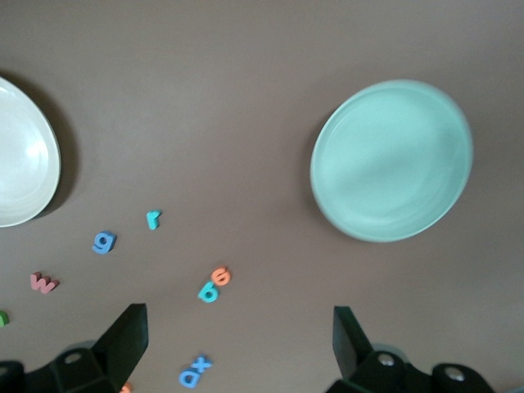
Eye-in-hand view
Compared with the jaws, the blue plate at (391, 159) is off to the right.
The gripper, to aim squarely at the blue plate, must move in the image up.
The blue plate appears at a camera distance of 41.2 cm.
